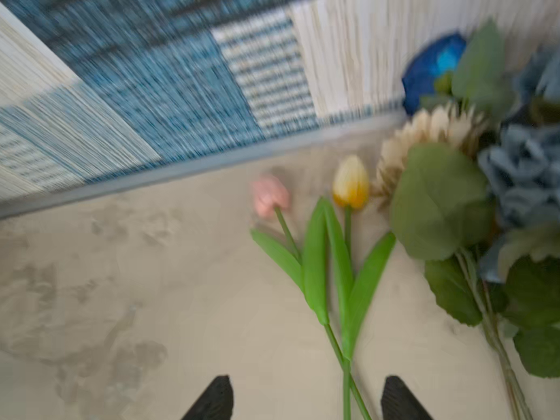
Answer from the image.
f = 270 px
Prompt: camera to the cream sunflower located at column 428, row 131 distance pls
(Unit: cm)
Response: 18.3 cm

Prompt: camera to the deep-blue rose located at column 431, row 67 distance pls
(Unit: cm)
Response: 23.2 cm

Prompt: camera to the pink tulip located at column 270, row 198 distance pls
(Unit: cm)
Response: 27.3 cm

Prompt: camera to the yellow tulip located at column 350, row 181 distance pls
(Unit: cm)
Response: 22.9 cm

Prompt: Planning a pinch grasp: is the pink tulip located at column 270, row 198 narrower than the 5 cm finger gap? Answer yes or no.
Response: yes

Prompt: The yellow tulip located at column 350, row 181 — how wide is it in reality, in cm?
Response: 3.2 cm

